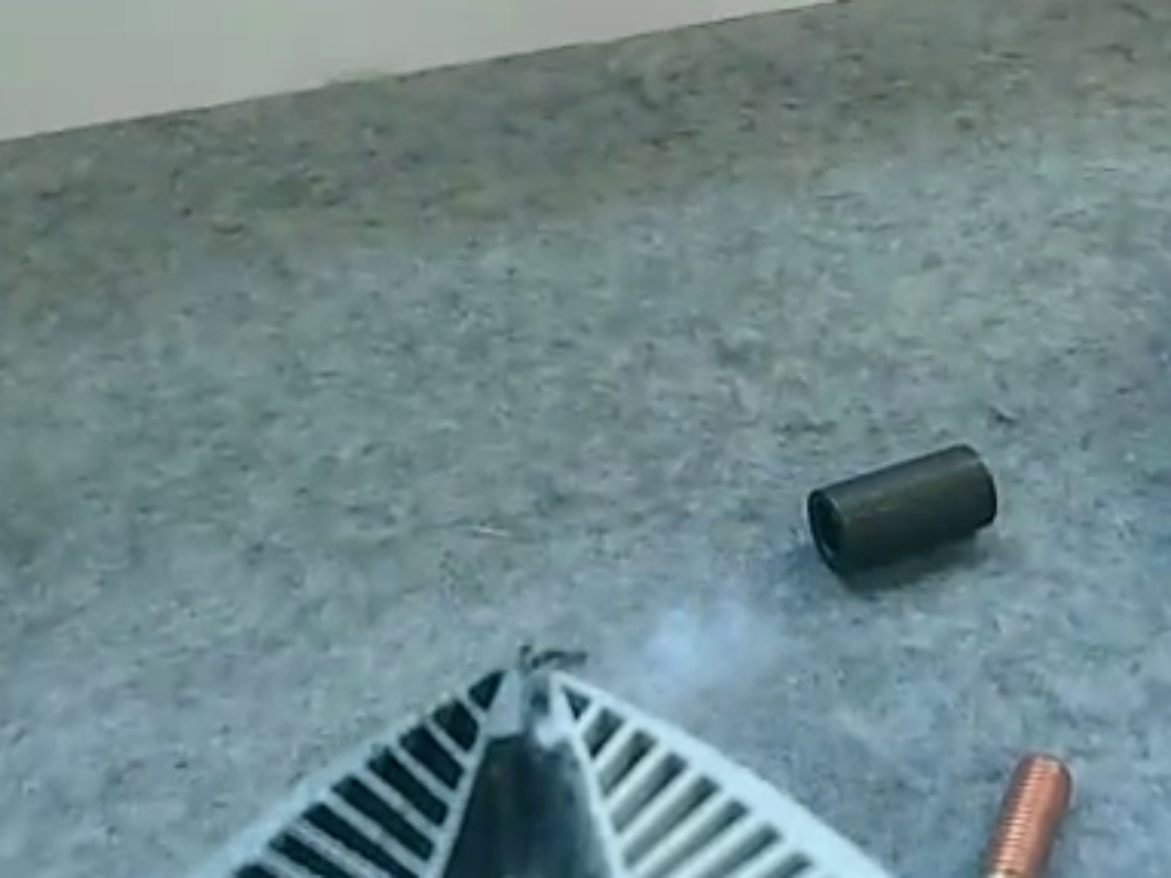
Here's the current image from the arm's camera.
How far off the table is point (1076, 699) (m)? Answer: 0.000 metres
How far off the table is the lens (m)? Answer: 0.209 metres
